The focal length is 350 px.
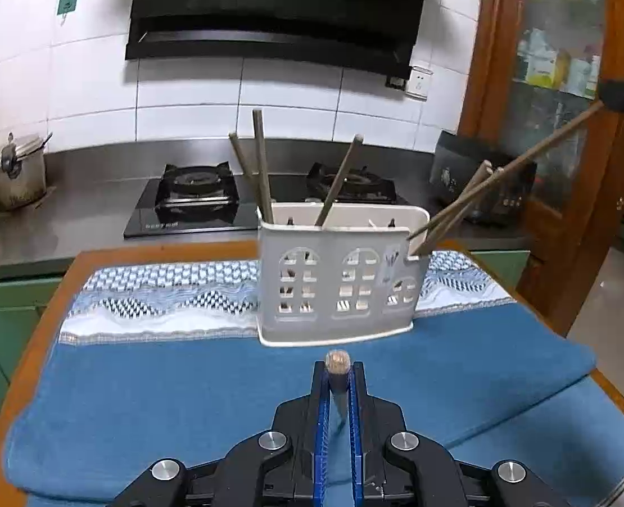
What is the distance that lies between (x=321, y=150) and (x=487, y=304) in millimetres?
815

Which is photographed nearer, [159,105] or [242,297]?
[242,297]

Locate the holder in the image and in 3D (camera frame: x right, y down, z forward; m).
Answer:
(338, 281), at (0.026, 0.028, 0.349)

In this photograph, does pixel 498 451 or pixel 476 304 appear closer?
pixel 498 451

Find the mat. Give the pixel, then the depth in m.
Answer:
(169, 399), 0.287 m

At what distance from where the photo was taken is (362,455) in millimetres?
72

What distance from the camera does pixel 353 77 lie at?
1.065 metres

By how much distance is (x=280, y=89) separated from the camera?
40.32 inches

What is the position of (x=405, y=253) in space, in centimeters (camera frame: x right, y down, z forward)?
(9.8, -0.1, 35.5)

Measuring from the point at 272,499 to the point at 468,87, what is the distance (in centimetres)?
146.1

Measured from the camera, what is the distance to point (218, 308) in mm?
420

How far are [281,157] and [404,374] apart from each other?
0.906 m

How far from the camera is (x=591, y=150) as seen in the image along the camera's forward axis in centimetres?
72.9

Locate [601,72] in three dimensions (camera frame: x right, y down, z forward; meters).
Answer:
(0.815, -0.562, 0.639)

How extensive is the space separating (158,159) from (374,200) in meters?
0.672

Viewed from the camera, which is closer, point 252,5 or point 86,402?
point 86,402

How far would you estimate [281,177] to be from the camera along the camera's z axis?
1085 millimetres

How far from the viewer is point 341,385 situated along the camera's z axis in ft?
0.368

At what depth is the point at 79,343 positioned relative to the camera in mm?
328
